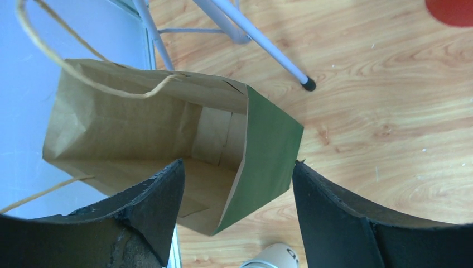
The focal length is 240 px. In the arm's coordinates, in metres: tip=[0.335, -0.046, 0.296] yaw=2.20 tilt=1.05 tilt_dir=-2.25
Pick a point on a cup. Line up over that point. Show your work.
Cup: pixel (278, 256)
Going straight down, the gripper lands at: (307, 163)
Error right in the picture: about -0.033 m
Error up in the picture: about -0.134 m
Picture right, in the arm's axes = (cos(yaw), sin(yaw)) = (cos(2.20), sin(2.20)) = (-0.589, 0.808)
Picture up, in the arm's axes = (-sin(yaw), cos(yaw)) = (-0.808, -0.589)
Move = error right * picture right + error up * picture up = -0.033 * (-0.589, 0.808) + (-0.134) * (-0.808, -0.589) = (0.128, 0.052) m
Goal = tip + move = (0.335, -0.046) + (0.128, 0.052) = (0.463, 0.006) m
Distance to move = sqrt(0.128^2 + 0.052^2) = 0.138 m
Lined up before moving (within 0.02 m)? 0.138 >= 0.02, so no
